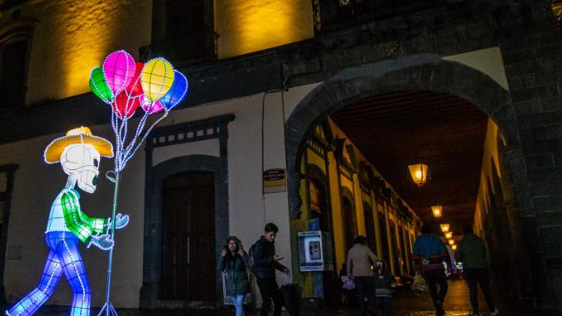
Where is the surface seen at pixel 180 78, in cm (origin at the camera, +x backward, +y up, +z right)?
(-694, 122, -154)

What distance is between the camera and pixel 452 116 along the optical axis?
1299 cm

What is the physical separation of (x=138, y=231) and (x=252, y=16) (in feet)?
17.8

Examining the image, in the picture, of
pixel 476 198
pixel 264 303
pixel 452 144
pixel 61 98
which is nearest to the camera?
pixel 264 303

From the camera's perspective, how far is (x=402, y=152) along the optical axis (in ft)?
54.9

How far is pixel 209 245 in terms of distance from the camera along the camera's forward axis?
9710mm

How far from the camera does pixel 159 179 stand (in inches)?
404

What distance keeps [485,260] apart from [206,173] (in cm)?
535

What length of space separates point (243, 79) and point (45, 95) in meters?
5.97

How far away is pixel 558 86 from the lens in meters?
8.08

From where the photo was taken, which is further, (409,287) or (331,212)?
(409,287)

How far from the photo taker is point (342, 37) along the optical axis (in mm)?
9230

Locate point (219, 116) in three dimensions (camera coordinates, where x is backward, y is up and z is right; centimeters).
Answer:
(-990, 89, -134)

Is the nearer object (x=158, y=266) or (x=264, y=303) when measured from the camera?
(x=264, y=303)

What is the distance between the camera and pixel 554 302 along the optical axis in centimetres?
761

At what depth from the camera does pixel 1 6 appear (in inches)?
532

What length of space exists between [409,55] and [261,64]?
113 inches

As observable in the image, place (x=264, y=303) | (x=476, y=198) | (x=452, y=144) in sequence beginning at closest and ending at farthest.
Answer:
(x=264, y=303) < (x=452, y=144) < (x=476, y=198)

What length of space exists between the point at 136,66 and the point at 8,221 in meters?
7.88

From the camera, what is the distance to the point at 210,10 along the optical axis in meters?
10.6

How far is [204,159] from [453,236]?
3425 centimetres

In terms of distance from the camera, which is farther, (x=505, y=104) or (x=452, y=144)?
(x=452, y=144)

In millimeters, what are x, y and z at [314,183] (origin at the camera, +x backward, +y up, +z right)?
(-11332, -576, 736)
